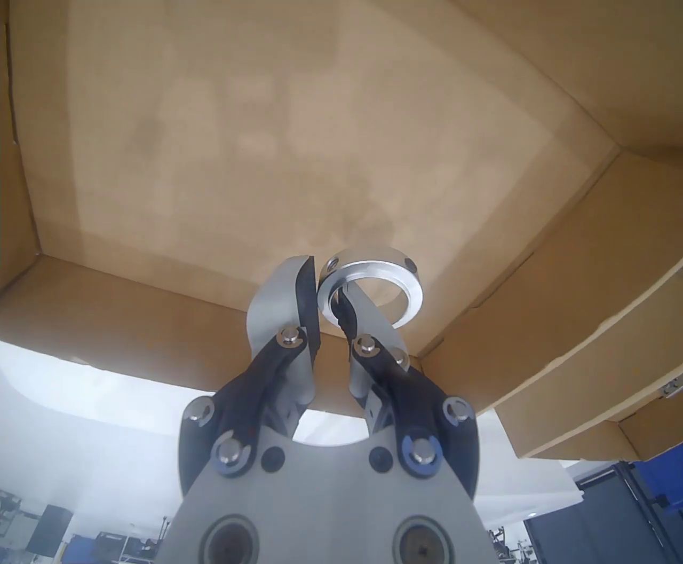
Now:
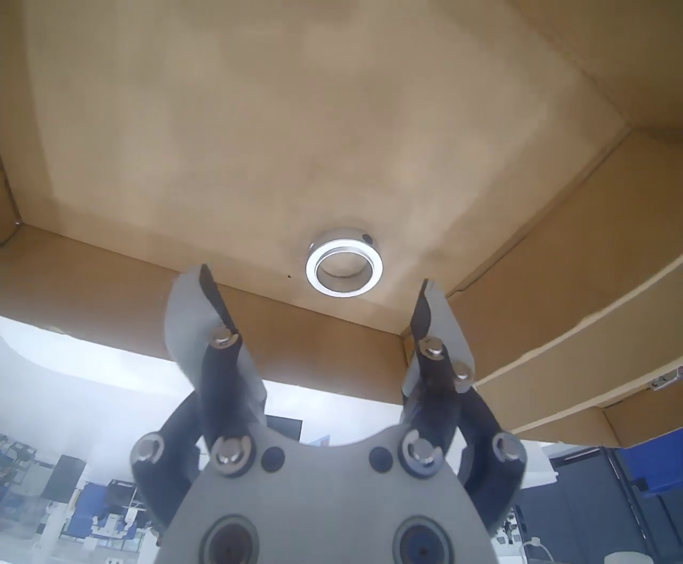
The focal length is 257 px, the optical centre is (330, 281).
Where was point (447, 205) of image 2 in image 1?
[462, 224]
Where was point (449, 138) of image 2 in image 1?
[462, 164]
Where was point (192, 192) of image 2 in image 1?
[222, 220]
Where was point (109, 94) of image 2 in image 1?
[150, 128]
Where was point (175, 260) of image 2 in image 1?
[198, 288]
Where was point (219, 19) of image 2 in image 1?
[259, 63]
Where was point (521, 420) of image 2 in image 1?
[544, 436]
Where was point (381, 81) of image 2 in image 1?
[402, 116]
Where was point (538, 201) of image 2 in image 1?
[544, 217]
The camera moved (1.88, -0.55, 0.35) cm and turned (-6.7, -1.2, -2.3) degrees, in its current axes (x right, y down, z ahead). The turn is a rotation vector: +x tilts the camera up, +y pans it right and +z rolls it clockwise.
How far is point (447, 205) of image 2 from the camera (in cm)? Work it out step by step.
Same point in image 1: (462, 224)
Lens distortion: small
With the camera's turn undone = (462, 224) rotated by (6.7, 1.2, 2.3) degrees = (476, 196)
Disparity in x = 476 − 447 = 29 px
Pixels from centre = 476 − 330 = 146 px
Depth = (focal length × move right − pixels from centre × move ahead) ÷ disparity = (257 × 1.88 − 146 × 0.35) ÷ 29 = (483.16 − 51.1) ÷ 29 = 432.06 ÷ 29 = 14.9 cm
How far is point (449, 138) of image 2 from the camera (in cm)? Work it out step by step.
Same point in image 1: (462, 164)
Lens distortion: small
With the camera's turn undone = (462, 164) rotated by (6.7, 1.2, 2.3) degrees = (483, 130)
Disparity in x = 483 − 449 = 34 px
Pixels from centre = 483 − 330 = 153 px
Depth = (focal length × move right − pixels from centre × move ahead) ÷ disparity = (257 × 1.88 − 153 × 0.35) ÷ 34 = (483.16 − 53.55) ÷ 34 = 429.61 ÷ 34 = 12.6 cm
